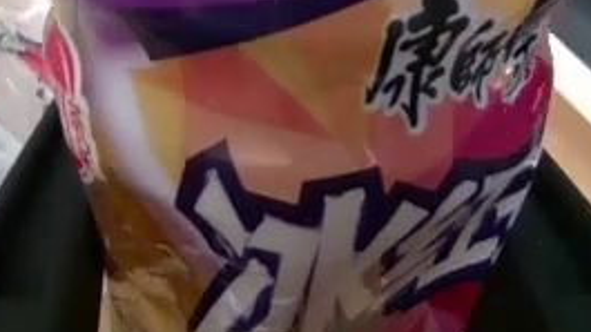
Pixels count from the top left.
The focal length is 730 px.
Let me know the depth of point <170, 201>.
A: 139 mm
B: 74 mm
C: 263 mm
B
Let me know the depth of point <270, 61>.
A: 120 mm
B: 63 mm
B
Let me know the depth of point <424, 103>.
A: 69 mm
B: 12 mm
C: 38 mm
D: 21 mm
A
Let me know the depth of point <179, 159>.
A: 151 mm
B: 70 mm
B
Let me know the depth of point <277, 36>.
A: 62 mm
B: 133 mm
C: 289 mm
A
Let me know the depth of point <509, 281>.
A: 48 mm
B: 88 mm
B
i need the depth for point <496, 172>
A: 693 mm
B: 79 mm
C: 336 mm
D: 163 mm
B
